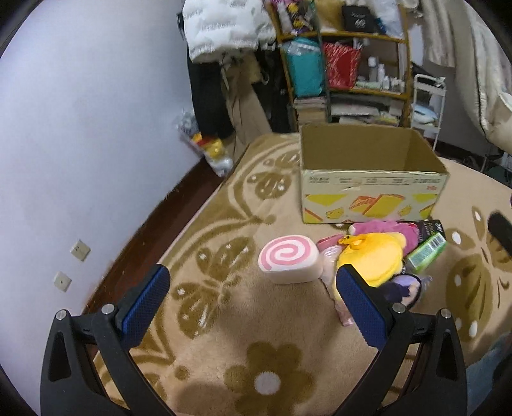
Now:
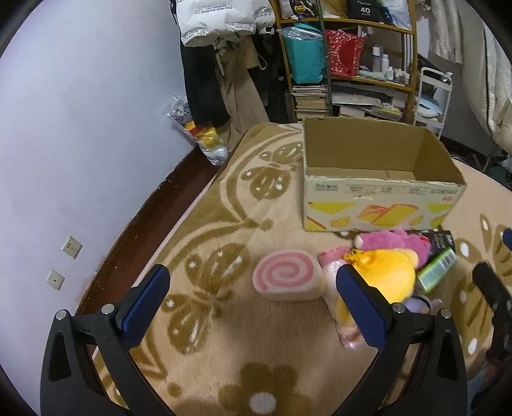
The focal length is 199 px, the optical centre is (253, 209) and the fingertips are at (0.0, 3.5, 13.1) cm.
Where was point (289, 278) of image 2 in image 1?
[290, 257]
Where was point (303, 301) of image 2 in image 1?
[303, 283]
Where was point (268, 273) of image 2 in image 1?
[272, 254]
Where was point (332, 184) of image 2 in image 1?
[324, 177]
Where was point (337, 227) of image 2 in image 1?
[332, 219]
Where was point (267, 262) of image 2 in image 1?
[270, 246]
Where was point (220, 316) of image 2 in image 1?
[228, 300]
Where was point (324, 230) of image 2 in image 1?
[321, 222]
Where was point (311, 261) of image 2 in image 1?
[308, 242]
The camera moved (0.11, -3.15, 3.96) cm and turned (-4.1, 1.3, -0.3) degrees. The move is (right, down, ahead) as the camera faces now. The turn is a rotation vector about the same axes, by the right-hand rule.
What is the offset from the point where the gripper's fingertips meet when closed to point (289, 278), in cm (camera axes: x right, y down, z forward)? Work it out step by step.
In image 1: (290, 257)
Lens distortion: small
Without the rotation = (290, 257) rotated by (4.1, -1.3, 0.3) degrees = (285, 242)
Shift in y = 242 - 278 = -36 px
Pixels from centre = 242 - 209 = 33 px
Depth = (focal length * move down - pixels from centre * move ahead) / shift = (199 * (-3.15) - 33 * 3.96) / (-36) = (-626.85 - 130.68) / (-36) = -757.53 / (-36) = 21.0 cm
Right of the camera ~ 4.1 cm
Down from the camera ~ 7.8 cm
From the fingertips = (right, down, depth) - fingertips = (4.1, 7.8, 21.0) - (0.0, 3.5, 13.1) = (4.1, 4.3, 7.9) cm
Would closing now pinch that exact spot? no
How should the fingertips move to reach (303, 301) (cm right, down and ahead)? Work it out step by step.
In image 1: (303, 283)
Lens distortion: too large to triangulate
Estimated depth ~ 23.1 cm
Right of the camera ~ 6.5 cm
Down from the camera ~ 12.0 cm
From the fingertips = (right, down, depth) - fingertips = (6.5, 12.0, 23.1) - (0.0, 3.5, 13.1) = (6.5, 8.5, 10.0) cm
Would closing now pinch that exact spot? no
